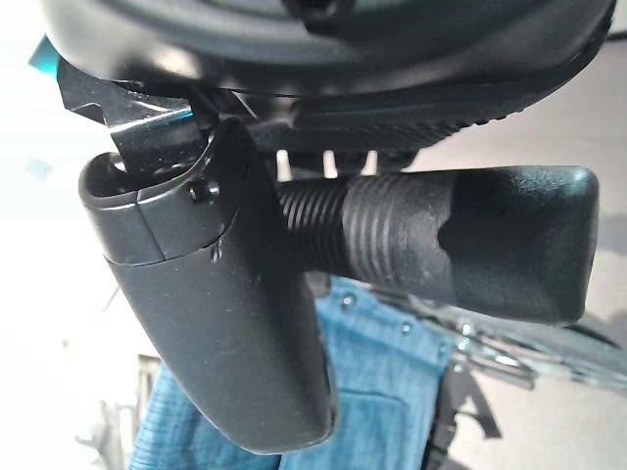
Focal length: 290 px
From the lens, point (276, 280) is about 3 inches away.
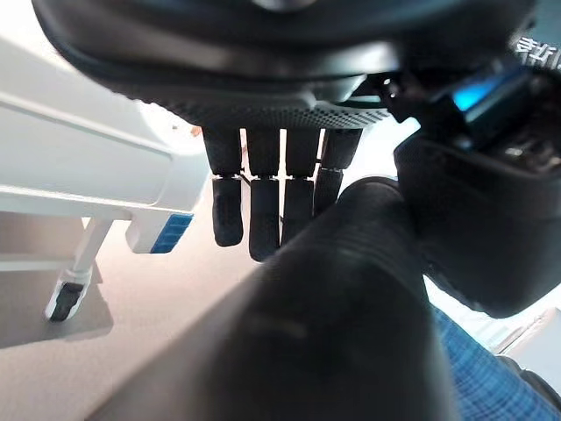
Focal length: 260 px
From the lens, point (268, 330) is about 2 inches away.
